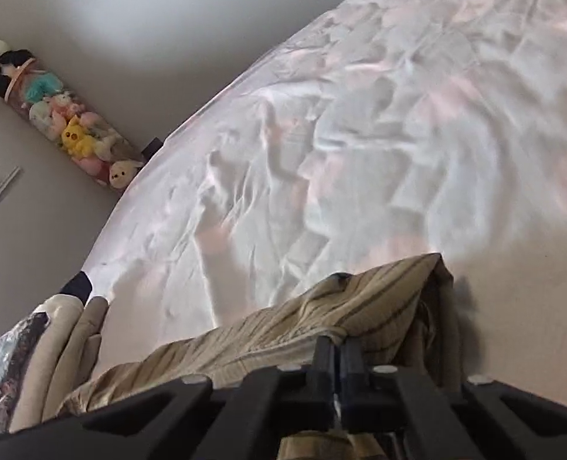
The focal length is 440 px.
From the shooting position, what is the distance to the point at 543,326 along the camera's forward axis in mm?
175

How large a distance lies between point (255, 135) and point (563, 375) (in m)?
0.562

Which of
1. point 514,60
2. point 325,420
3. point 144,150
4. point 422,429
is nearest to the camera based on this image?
point 422,429

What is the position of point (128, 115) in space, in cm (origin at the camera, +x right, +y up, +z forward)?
(-80.4, 58.2, 210.7)

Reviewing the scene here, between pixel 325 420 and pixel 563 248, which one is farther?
pixel 563 248

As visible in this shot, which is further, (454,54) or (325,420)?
(454,54)

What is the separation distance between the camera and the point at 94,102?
2058mm

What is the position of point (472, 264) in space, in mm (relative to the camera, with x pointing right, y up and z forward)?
(106, -19, 230)

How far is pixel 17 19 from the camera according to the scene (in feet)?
5.726

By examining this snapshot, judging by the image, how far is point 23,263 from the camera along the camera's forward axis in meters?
1.702

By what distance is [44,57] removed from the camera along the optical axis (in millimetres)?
1889

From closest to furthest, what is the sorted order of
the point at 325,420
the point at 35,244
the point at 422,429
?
1. the point at 422,429
2. the point at 325,420
3. the point at 35,244

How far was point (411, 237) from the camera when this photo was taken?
0.283 metres

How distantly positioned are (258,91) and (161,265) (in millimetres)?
411

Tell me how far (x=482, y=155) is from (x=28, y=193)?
6.876 feet

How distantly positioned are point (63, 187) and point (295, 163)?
1.911 meters

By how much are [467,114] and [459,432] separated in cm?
30.5

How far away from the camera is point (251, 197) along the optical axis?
0.513m

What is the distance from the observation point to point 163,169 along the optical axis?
0.998 m

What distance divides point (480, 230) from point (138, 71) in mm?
2035

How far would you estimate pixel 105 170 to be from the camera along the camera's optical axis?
211.0 cm

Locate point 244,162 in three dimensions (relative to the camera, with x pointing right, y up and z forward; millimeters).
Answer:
(-56, 95, 608)

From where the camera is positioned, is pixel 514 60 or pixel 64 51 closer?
pixel 514 60
